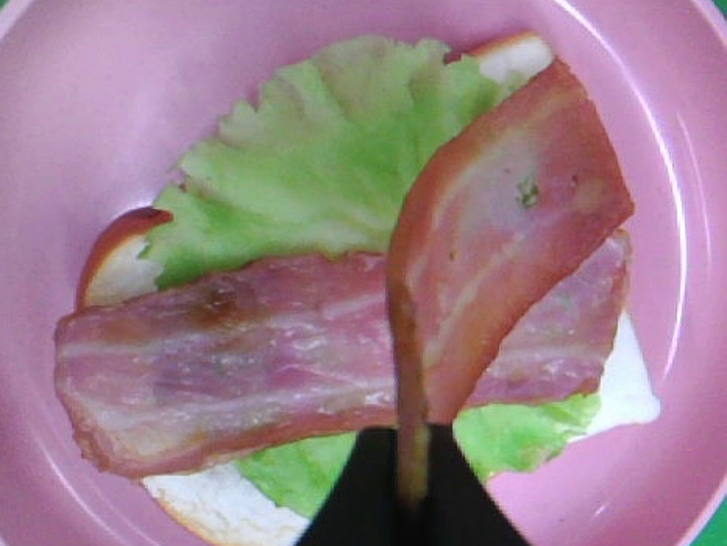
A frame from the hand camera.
Question: How far is the lettuce at pixel (356, 173) from where the picture was taken? No need to be exact. Write numbers in words.
Answer: Eighteen centimetres

Question: What's the distance to point (191, 526) from the camera position? No need to be exact. Write numbers in words.
Answer: Nineteen centimetres

